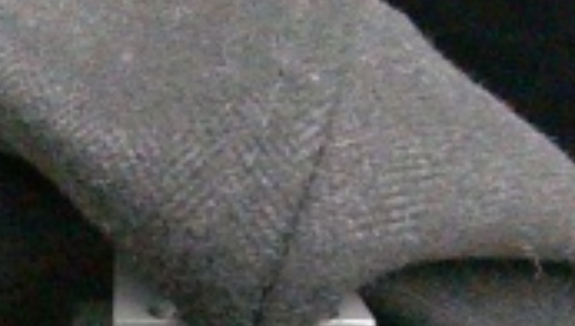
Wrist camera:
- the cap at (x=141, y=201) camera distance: 7.2 centimeters.
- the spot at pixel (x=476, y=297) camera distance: 9.2 centimeters.
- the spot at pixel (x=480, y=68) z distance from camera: 140.5 centimeters.
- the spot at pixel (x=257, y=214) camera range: 7.6 centimeters.
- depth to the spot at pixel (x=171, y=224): 7.3 centimeters.
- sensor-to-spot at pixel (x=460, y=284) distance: 9.2 centimeters.
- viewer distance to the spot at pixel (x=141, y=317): 7.9 centimeters.
